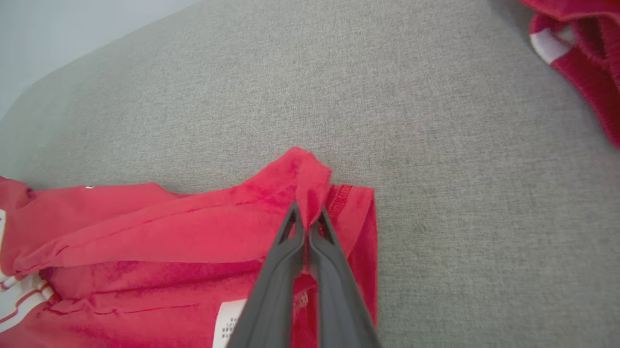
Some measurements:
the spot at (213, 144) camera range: 18.3 centimetres
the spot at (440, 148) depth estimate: 13.6 centimetres
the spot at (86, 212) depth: 18.6 centimetres
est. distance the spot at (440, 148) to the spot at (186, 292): 17.3 centimetres
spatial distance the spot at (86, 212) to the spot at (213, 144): 11.8 centimetres
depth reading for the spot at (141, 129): 21.7 centimetres
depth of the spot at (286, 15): 21.8 centimetres
